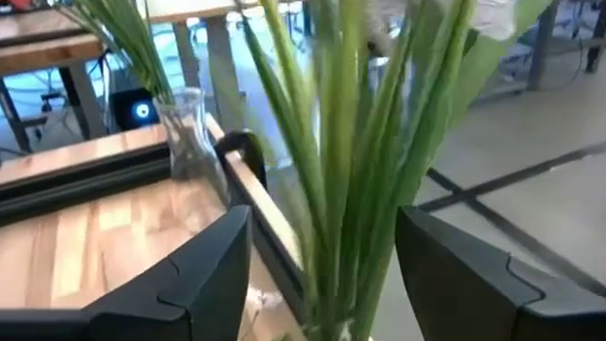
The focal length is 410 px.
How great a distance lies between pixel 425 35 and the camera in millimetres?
107

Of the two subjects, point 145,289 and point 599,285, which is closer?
point 145,289

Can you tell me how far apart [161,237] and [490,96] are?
263.9 cm

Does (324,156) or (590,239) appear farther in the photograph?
(590,239)

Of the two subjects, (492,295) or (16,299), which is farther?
(16,299)

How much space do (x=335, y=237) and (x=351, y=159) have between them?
0.085ft

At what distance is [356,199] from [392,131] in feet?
0.074

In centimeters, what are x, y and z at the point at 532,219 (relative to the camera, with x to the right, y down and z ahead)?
(92.0, 19.4, 164.2)

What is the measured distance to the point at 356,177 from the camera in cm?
11.8

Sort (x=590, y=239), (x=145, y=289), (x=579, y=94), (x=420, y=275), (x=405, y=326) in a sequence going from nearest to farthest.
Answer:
(x=145, y=289) → (x=420, y=275) → (x=405, y=326) → (x=590, y=239) → (x=579, y=94)

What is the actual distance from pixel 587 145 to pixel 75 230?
2.376 metres

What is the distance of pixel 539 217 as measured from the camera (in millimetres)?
1646

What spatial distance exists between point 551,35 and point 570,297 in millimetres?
3151

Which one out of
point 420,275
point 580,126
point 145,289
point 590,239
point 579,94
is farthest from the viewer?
point 579,94

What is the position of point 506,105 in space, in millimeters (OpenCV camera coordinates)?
(1288, -413, 2573)

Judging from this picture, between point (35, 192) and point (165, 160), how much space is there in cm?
15.7

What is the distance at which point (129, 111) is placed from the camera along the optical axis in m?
1.958

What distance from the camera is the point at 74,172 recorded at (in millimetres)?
508

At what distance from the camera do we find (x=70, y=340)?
0.034m

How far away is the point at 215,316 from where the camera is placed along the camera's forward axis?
2.81 inches

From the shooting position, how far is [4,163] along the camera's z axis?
0.587 metres

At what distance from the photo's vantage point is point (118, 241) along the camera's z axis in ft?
1.367

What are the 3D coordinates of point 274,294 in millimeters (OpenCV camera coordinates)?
(-24, 103, 343)
